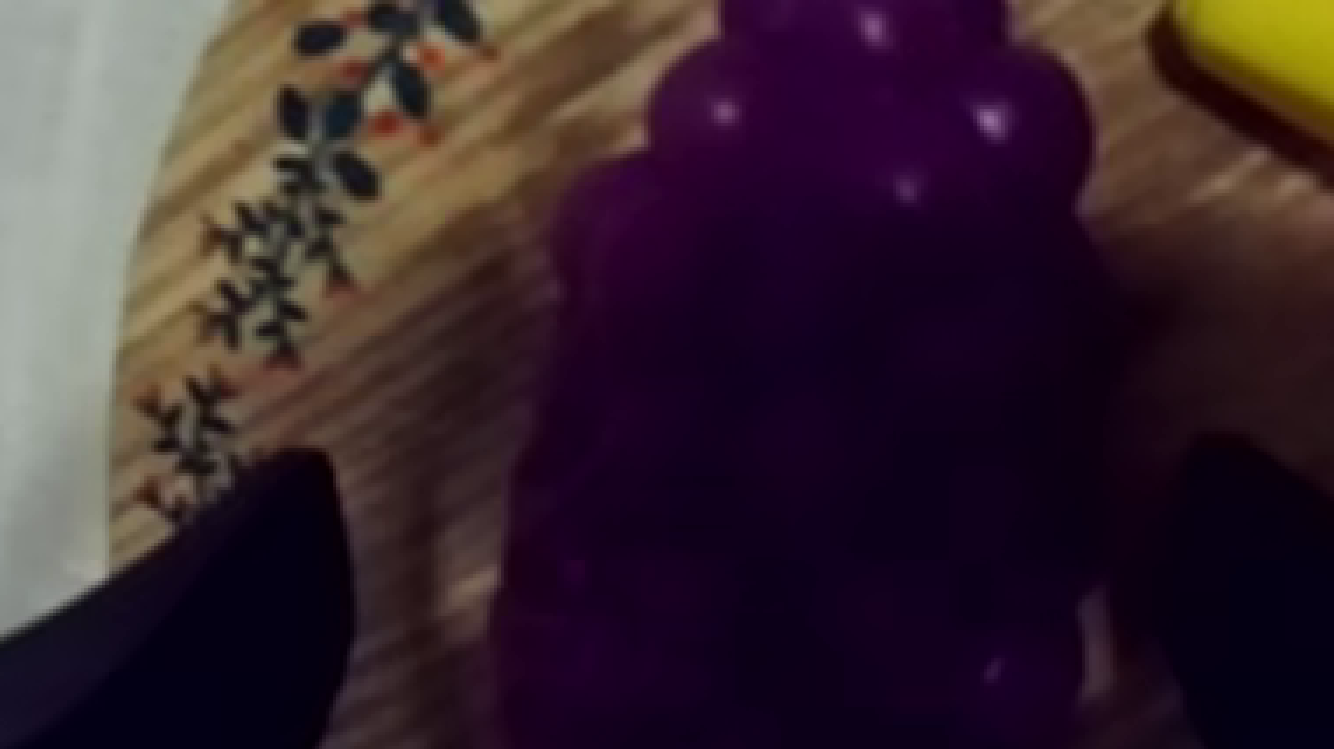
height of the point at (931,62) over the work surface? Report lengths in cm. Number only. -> 3.9
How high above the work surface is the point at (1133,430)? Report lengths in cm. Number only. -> 0.0
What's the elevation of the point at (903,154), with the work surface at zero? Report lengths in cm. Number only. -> 4.4
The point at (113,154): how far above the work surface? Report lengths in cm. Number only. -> 0.0
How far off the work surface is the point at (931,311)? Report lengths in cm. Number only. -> 4.5
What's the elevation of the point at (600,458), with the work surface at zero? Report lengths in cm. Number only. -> 4.9
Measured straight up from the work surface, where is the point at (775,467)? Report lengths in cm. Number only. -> 4.9
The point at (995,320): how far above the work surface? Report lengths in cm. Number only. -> 4.3
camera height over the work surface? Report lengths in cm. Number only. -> 17.8
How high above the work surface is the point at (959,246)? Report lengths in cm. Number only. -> 4.4
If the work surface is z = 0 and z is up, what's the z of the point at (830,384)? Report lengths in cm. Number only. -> 4.8
